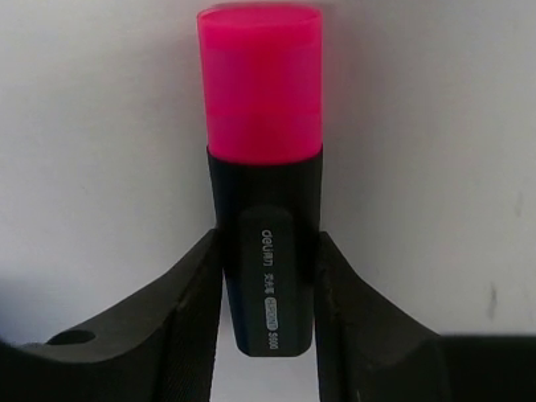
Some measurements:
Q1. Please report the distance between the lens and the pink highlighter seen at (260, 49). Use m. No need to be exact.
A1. 0.10 meters

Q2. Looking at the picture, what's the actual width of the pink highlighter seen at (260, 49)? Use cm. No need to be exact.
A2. 3 centimeters

